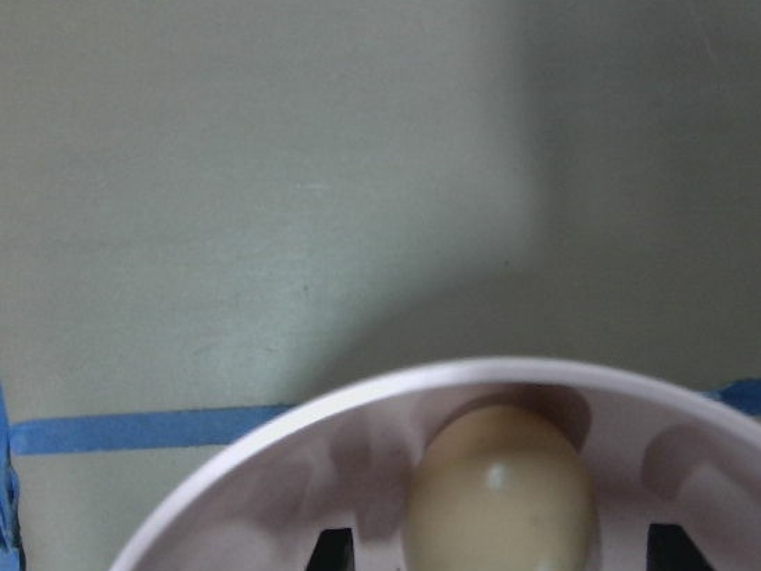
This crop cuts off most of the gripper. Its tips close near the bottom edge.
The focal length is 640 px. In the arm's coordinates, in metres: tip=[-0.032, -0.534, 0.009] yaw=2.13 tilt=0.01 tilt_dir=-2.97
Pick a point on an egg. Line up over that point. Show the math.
Egg: at (497, 528)
Spot straight below the gripper: (498, 557)
Offset right in the picture: about -0.001 m
Offset up in the picture: about 0.017 m
Picture right, in the arm's axes = (cos(yaw), sin(yaw)) = (cos(2.13), sin(2.13)) = (-0.531, 0.848)
Picture up, in the arm's axes = (-sin(yaw), cos(yaw)) = (-0.848, -0.531)
Move = offset right * picture right + offset up * picture up = -0.001 * (-0.531, 0.848) + 0.017 * (-0.848, -0.531) = (-0.014, -0.010) m
Target = tip + move = (-0.032, -0.534) + (-0.014, -0.010) = (-0.046, -0.544) m
Distance to move = sqrt((-0.014)^2 + (-0.010)^2) = 0.017 m
Lined up before the move (within 0.02 m)? 0.017 < 0.02, so yes
